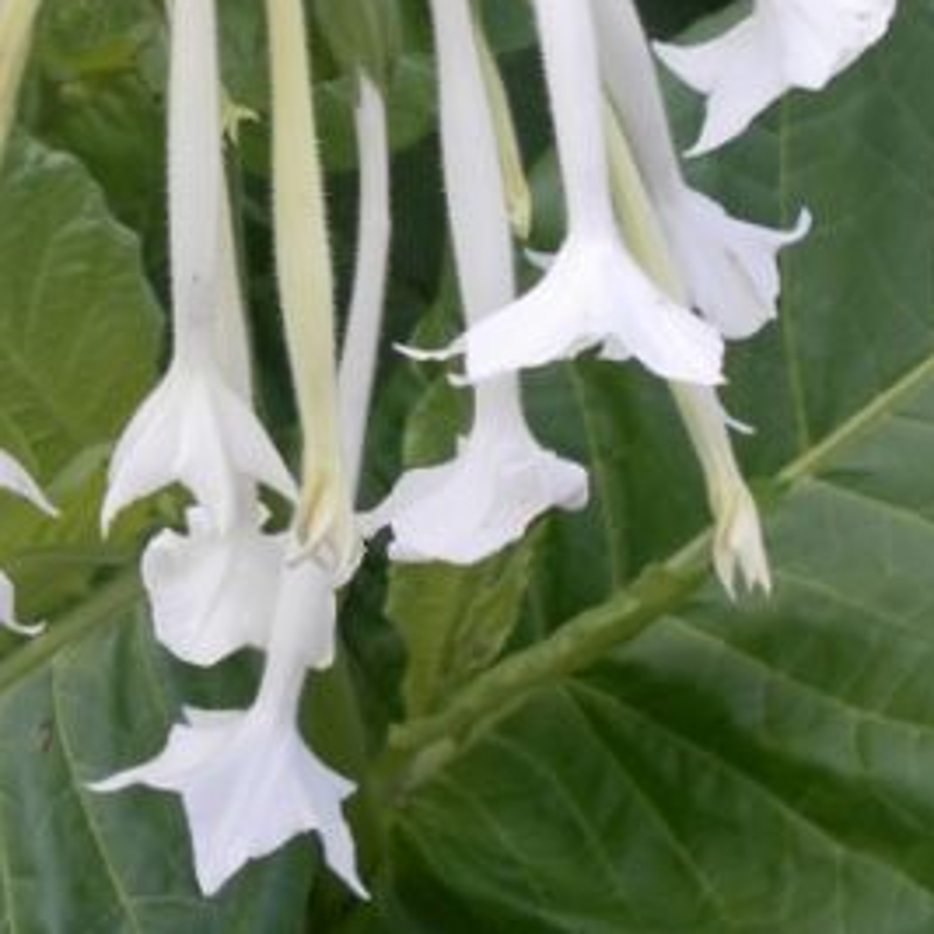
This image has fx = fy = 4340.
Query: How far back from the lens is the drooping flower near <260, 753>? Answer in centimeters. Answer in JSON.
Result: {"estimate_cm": 44.2}
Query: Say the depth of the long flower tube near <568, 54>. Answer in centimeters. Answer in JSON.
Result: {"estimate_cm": 42.9}
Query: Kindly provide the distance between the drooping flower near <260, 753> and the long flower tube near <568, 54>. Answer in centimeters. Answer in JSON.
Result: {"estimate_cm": 7.8}
